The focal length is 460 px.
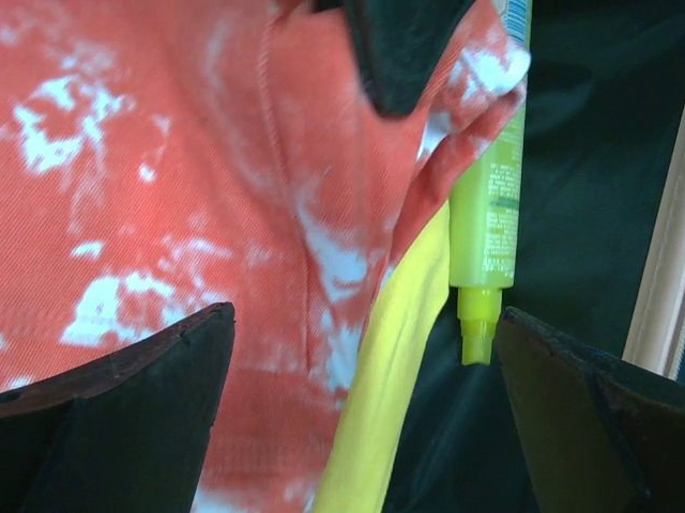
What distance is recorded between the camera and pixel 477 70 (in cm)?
13.2

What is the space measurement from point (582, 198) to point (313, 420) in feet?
0.536

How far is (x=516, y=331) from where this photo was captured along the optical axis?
128 mm

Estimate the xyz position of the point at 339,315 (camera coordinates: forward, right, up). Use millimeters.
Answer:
(172, -1, -22)

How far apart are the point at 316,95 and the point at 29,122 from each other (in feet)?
0.332

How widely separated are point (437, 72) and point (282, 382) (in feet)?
0.400

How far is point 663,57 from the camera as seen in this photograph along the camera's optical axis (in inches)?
7.75

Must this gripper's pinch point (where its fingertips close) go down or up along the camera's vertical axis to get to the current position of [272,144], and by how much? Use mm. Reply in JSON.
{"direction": "up", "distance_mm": 50}

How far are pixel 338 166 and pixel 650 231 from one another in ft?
0.506

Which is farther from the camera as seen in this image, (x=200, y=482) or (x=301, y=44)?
(x=200, y=482)

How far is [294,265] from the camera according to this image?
17.8 cm

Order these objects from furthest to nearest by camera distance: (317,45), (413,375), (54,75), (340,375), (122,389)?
(413,375) > (340,375) > (54,75) > (317,45) > (122,389)

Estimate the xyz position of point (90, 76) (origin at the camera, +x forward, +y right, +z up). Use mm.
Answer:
(156, -82, 59)

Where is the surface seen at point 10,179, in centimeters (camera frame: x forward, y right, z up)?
(15.1, -10.5, 2.4)

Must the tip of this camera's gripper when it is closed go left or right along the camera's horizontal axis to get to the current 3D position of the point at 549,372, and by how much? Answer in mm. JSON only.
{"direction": "right", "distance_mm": 41}

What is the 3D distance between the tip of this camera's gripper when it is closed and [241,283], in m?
0.051

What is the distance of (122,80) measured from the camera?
6.24 inches

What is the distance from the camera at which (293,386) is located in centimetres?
17.9

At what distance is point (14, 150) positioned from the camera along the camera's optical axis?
5.97 inches

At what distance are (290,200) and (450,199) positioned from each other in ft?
0.355

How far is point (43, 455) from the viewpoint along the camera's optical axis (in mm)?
66

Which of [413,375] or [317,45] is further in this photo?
[413,375]

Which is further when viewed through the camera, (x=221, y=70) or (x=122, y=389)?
(x=221, y=70)

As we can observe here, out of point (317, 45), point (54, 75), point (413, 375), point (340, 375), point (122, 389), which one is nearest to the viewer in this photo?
point (122, 389)

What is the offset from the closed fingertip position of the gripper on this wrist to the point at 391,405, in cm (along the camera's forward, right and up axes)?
(5.9, 1.6, -4.9)

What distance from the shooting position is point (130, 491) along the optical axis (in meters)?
0.089

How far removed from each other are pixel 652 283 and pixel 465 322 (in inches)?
3.38
